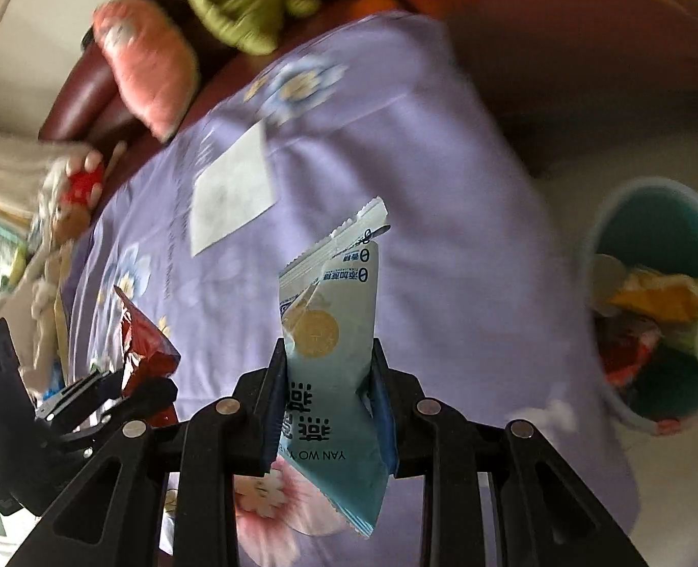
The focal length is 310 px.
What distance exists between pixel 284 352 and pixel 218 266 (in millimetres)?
244

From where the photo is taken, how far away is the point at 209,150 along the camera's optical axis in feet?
1.32

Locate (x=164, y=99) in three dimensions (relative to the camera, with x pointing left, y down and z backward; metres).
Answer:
(0.502, -0.506, -0.642)

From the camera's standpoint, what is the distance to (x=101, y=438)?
0.12m

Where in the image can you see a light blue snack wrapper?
[333,350]

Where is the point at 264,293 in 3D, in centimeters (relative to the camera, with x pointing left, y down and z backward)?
(7.6, 0.9, -27.5)

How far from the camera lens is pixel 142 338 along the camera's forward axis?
144 mm

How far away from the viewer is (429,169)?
0.23 m

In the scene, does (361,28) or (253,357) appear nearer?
(253,357)

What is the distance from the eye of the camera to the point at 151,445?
0.06m

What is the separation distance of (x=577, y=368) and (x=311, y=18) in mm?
799

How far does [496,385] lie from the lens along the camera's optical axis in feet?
0.56

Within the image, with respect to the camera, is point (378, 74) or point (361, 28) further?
point (361, 28)

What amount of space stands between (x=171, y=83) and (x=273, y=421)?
3.026ft

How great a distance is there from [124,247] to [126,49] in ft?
2.10

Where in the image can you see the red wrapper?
(143, 345)

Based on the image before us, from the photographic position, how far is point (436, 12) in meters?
0.39

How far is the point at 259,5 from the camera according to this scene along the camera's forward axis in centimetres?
47.0

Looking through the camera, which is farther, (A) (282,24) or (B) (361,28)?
(A) (282,24)
